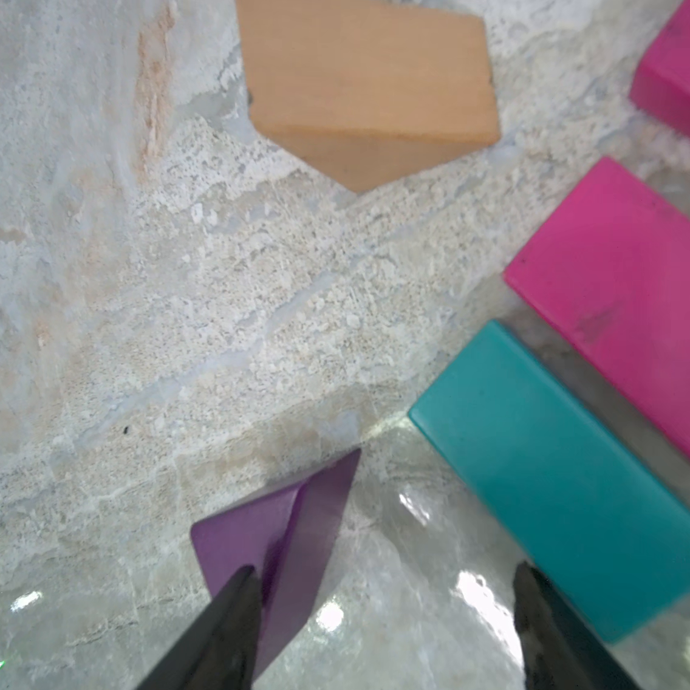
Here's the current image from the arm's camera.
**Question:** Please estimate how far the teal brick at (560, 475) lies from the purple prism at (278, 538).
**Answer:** about 2.6 inches

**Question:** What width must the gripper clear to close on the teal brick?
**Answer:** about 1.1 inches

